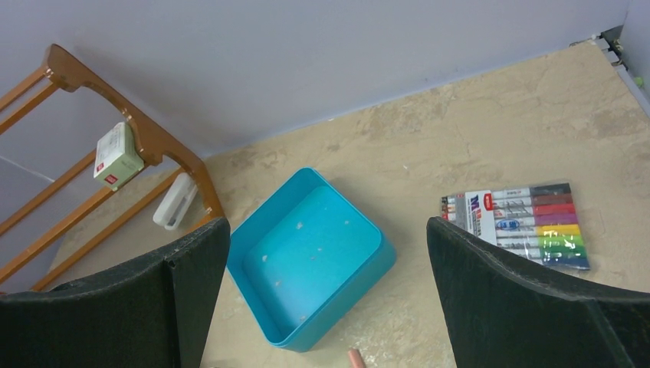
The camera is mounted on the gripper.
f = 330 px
For the small box at (x=118, y=161), what's the left/right correction for the gripper? Give it in inches. Roughly is fine. Tell me briefly.
Answer:
About 11 inches to the left.
What's the distance between the gripper's fingertips and the marker pack? Give it in inches. Roughly is fine. Tell me briefly.
Answer:
Around 12 inches, I'd say.
fingertips to the small box at (x=118, y=161), forward component along the gripper's axis only? Give it in inches. Roughly is fine. Tell me briefly.
Answer:
9 inches along the approach axis.
